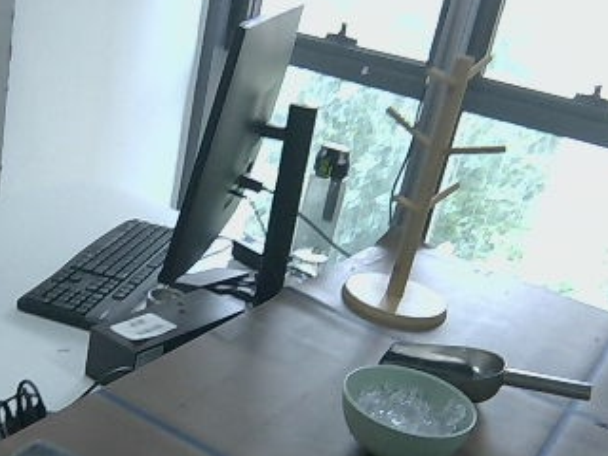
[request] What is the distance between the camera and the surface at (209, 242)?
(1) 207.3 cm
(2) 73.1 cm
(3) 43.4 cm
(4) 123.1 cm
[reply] (4)
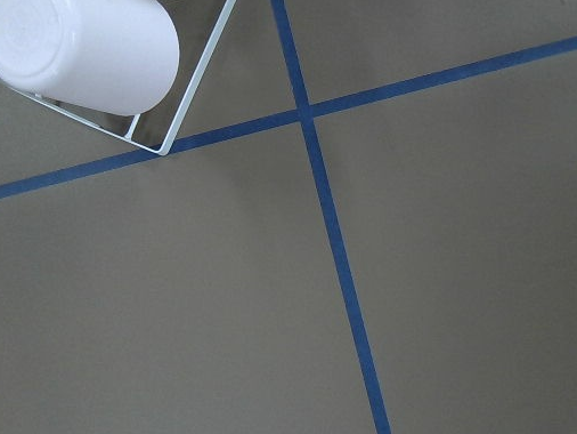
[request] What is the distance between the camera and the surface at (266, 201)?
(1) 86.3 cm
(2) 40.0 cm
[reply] (2)
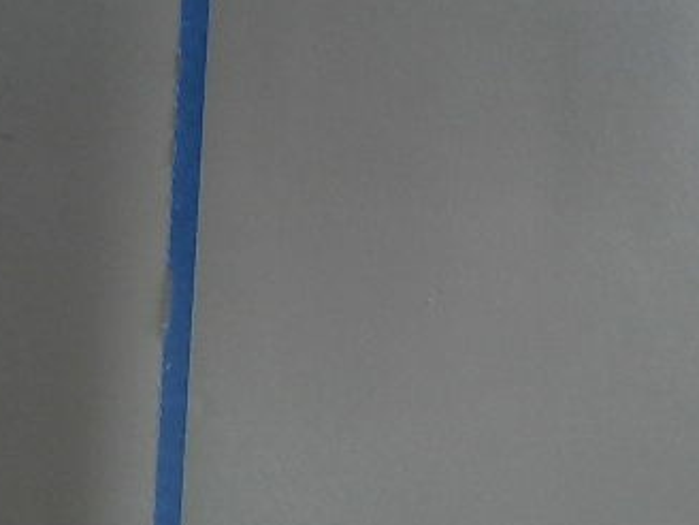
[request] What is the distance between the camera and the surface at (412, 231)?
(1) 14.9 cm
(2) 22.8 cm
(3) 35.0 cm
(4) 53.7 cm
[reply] (3)
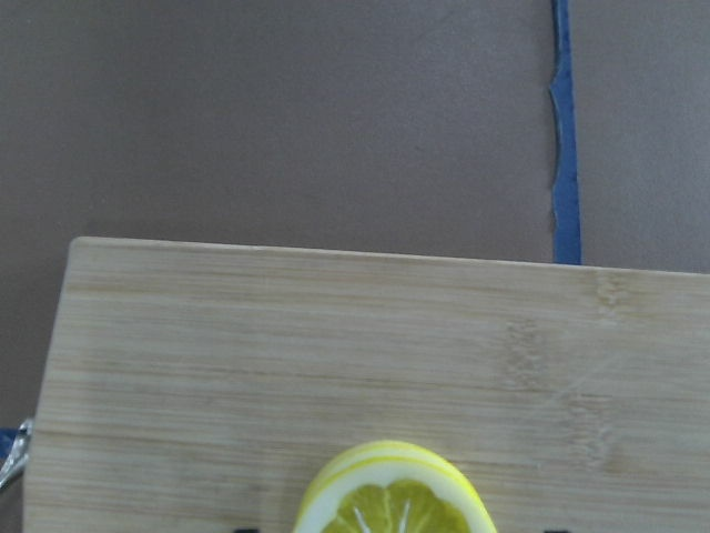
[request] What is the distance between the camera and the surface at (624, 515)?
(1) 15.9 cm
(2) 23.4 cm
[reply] (1)
